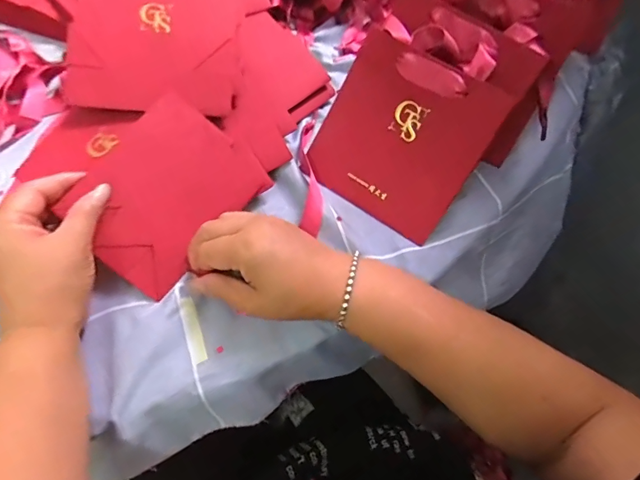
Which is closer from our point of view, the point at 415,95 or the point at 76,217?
the point at 76,217

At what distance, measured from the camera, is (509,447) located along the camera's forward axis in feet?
0.95

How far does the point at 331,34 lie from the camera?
49.6 centimetres

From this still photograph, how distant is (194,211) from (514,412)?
293 mm

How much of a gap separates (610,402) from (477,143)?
215 mm

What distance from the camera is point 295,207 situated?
39.2 cm

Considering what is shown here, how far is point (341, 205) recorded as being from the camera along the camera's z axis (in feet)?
1.30

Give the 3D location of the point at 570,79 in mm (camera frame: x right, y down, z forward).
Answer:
(279, -177, 477)

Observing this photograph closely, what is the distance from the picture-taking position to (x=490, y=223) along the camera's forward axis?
39.6cm

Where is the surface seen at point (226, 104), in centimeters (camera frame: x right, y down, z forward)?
(-8.3, -12.0, 38.3)

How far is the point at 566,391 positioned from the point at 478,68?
0.828ft

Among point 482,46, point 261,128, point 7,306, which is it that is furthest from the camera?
point 261,128

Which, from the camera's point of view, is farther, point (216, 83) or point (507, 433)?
point (216, 83)

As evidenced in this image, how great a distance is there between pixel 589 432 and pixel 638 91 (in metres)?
0.63

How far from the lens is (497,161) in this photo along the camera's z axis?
423 millimetres

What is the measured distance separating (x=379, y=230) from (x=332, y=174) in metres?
0.07

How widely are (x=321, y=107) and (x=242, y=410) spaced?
307mm

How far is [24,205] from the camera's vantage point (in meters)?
0.30

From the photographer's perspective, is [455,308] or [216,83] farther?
[216,83]

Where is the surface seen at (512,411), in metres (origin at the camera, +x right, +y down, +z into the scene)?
(0.136, 0.122, 0.291)

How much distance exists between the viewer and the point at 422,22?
14.86 inches

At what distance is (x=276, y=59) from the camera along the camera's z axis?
1.428 ft

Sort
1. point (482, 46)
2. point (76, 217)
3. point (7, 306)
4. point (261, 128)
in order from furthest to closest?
point (261, 128) → point (482, 46) → point (76, 217) → point (7, 306)
